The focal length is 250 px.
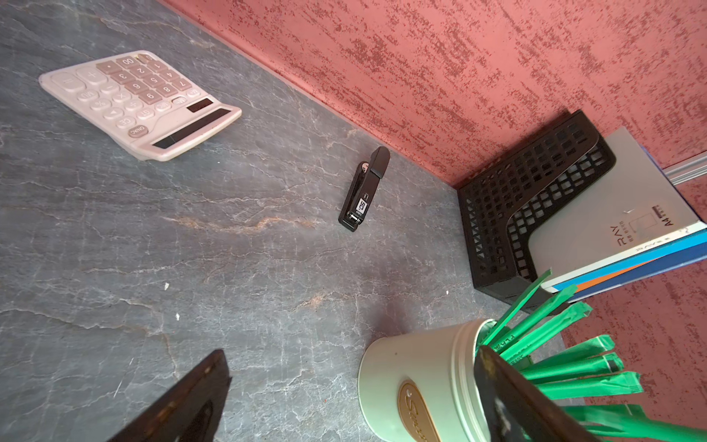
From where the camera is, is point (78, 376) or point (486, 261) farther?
point (486, 261)

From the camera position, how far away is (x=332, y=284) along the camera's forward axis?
334 mm

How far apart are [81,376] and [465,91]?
616 millimetres

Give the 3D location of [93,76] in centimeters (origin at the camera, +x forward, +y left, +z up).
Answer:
(25.7, 26.6, 13.8)

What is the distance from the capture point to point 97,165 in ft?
0.79

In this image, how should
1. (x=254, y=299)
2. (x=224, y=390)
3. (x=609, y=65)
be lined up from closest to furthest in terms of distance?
(x=224, y=390) < (x=254, y=299) < (x=609, y=65)

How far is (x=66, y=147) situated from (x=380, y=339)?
389 millimetres

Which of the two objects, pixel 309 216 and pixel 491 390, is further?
pixel 309 216

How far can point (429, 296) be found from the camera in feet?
1.41

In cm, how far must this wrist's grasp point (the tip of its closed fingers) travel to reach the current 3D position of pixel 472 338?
16.4

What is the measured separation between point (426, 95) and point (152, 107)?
0.44 m

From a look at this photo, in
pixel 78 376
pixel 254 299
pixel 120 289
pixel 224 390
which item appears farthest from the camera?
pixel 254 299

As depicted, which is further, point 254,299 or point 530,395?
point 254,299

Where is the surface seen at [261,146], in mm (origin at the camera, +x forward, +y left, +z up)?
(363, 129, 99)

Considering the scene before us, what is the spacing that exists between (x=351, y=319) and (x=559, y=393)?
21.3cm

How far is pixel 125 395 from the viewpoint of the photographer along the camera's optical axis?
19.1 centimetres

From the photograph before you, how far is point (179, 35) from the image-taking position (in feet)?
1.19

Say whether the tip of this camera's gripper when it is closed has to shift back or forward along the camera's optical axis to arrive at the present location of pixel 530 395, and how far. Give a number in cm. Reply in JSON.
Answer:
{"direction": "back", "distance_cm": 2.6}

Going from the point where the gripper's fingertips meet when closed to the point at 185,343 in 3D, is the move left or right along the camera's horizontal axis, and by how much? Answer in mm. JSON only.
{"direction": "left", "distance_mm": 149}

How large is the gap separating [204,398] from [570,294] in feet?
0.91

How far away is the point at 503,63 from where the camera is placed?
1.426 ft

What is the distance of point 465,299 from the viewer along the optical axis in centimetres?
48.5

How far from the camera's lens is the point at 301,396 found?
0.848ft

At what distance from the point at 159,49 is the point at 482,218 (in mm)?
637

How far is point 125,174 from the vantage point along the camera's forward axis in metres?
0.25

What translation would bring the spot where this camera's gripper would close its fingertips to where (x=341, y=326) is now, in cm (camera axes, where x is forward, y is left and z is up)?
(22.1, 1.2, -7.7)

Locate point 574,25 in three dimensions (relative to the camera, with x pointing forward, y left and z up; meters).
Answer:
(0.386, -0.349, 0.282)
